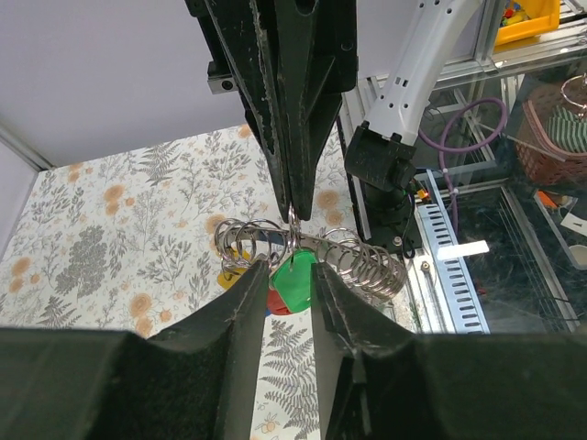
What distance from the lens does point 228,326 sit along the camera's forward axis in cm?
7.9

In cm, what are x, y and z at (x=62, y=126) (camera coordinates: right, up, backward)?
(-52.2, 22.2, -79.1)

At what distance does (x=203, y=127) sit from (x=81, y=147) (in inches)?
11.85

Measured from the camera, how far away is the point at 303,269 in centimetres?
15.5

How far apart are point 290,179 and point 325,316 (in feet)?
0.217

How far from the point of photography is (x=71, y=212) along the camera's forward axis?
737 millimetres

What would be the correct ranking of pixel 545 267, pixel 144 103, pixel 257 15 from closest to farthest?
pixel 257 15 → pixel 545 267 → pixel 144 103

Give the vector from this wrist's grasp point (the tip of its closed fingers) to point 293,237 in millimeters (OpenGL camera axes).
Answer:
(3, 13, 0)

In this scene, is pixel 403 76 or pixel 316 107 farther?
pixel 403 76

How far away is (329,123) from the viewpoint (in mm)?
174

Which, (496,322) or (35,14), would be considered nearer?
(496,322)

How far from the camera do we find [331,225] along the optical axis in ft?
1.908

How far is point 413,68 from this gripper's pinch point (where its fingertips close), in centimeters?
37.1

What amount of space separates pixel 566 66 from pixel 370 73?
35.9cm

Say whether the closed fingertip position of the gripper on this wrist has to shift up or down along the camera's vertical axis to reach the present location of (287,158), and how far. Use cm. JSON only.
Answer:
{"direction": "up", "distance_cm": 4.4}

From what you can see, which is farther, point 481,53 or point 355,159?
point 481,53

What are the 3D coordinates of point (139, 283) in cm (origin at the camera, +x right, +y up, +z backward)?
(-26.5, -10.0, -60.3)

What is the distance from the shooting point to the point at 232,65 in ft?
0.439

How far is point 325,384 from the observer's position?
0.087 metres

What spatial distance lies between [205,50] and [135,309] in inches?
19.24

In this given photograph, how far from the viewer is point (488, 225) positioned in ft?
1.711

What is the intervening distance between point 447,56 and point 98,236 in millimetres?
659

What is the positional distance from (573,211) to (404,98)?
1.005 ft

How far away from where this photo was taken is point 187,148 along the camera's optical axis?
2.494 feet

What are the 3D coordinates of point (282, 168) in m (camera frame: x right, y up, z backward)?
(-0.005, 0.022, -0.139)

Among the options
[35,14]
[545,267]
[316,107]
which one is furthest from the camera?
[35,14]

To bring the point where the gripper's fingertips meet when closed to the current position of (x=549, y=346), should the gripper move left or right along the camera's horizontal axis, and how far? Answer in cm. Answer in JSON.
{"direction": "right", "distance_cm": 2.7}
